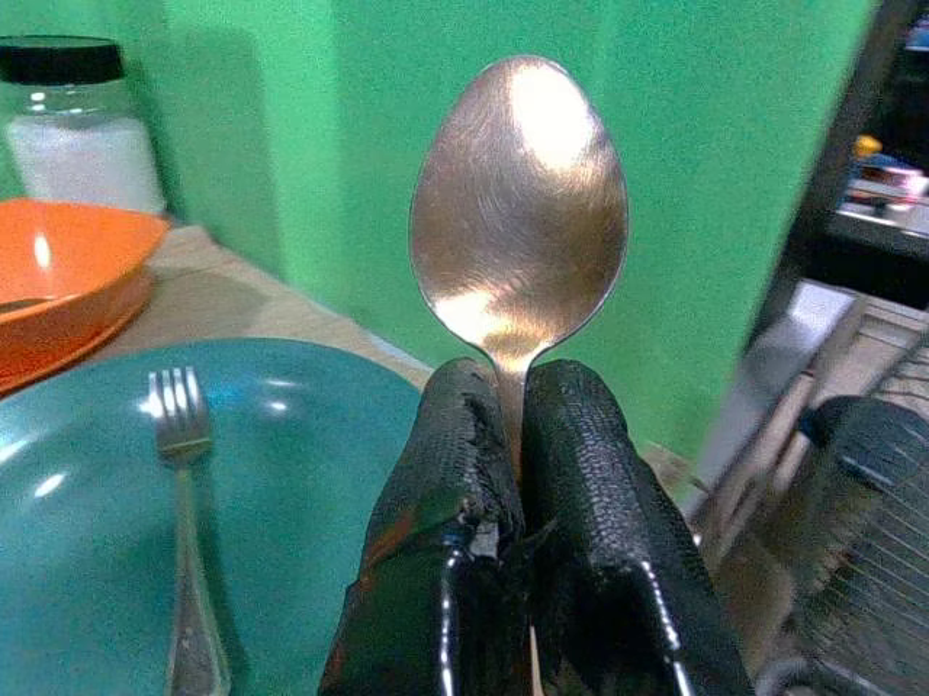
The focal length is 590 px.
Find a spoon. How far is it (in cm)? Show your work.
Location: (517, 202)
Endpoints: (413, 205), (602, 302)
Size in the image = √((602 − 413)² + (302 − 205)²) = 212 px
Actual size ≈ 4.1 cm
Depth = focal length × actual size ÷ size in the image = 590 × 4.1 ÷ 212 = 11.4 cm
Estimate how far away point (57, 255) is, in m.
0.375
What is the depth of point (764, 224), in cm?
20.1
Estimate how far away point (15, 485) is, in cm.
23.8
